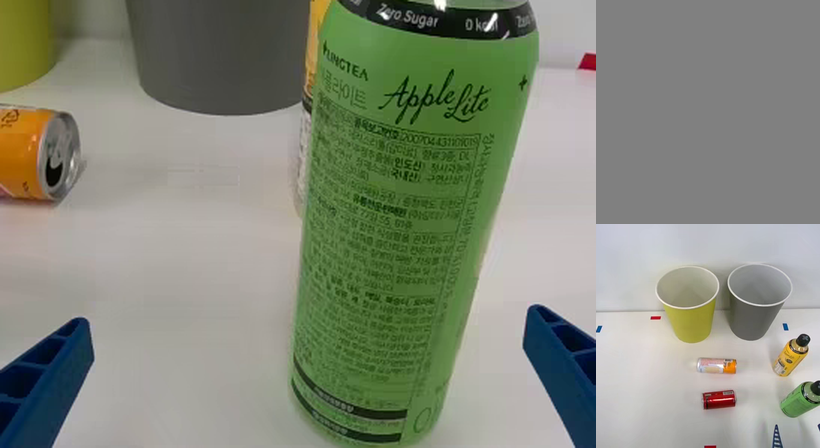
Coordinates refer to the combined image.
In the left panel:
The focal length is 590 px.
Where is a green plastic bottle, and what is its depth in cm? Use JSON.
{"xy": [411, 203], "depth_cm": 16.3}
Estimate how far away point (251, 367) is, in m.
0.251
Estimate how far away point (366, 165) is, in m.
0.162
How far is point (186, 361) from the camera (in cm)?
25.0
